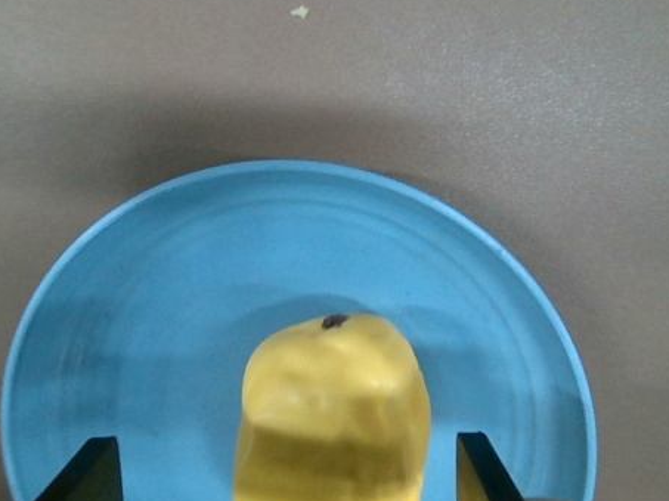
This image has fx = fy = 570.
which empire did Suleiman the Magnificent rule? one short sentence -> He ruled the Ottoman Empire.
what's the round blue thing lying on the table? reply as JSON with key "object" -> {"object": "plate"}
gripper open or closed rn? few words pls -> open, fingers apart
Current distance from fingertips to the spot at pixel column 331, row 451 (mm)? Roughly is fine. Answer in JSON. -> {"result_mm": 16}
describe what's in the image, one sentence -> A yellow, lumpy, fruit-like object with a dark spot on its end sits on a blue plate on a grayish-brown surface, with two dark gripper fingertips at the bottom edge.
